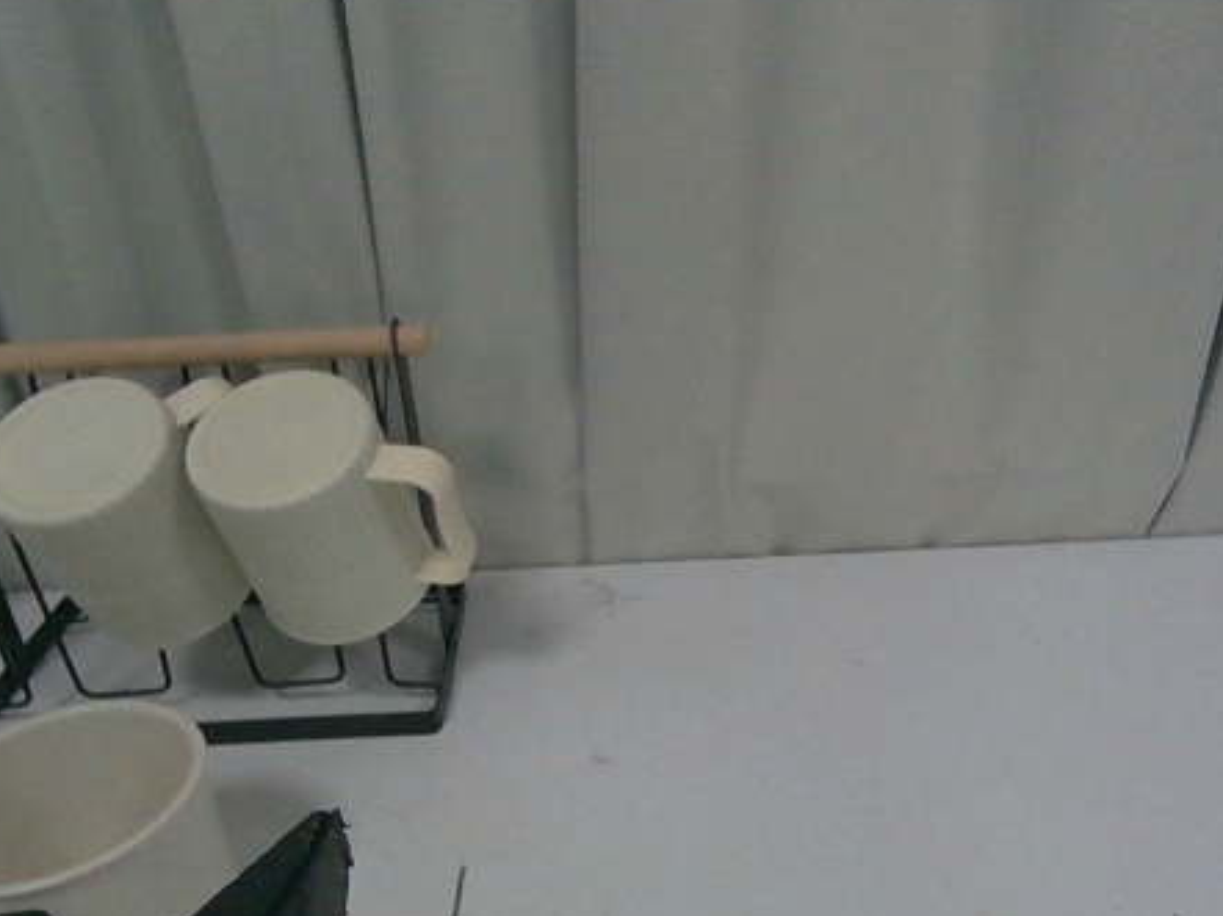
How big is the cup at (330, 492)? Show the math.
True span ≈ 11.8 cm
Edges: (264, 377), (402, 617)
Apparent span = √((402 − 264)² + (617 − 377)²) = 277 px
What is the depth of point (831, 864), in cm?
44.5
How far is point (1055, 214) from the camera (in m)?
0.525
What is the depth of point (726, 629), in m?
0.593
